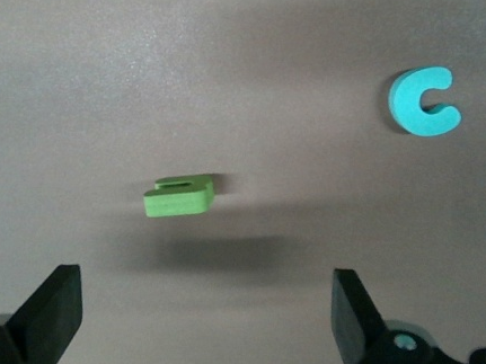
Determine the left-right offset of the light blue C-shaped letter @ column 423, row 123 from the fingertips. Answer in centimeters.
Right: 7.8 cm.
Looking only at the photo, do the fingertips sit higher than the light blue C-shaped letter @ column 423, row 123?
No.
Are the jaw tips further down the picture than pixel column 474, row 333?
No.
